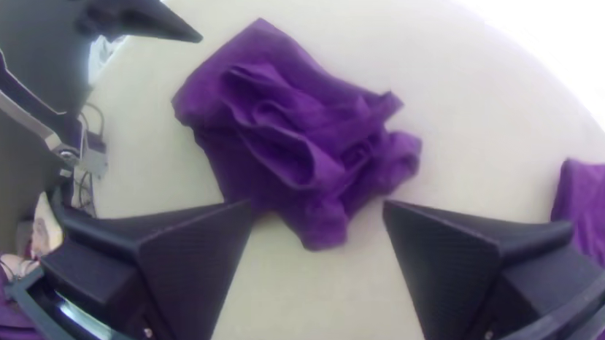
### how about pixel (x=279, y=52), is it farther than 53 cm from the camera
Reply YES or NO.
NO

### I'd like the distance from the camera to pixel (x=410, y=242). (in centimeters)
Pixel (x=410, y=242) sits about 7.3 cm away.

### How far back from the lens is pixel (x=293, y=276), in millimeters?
Looks like 268 mm.

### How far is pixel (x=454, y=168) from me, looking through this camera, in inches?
I'd estimate 9.5 in.

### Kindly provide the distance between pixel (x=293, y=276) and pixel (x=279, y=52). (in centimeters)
My estimate is 25.0 cm.

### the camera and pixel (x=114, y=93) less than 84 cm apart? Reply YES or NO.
YES

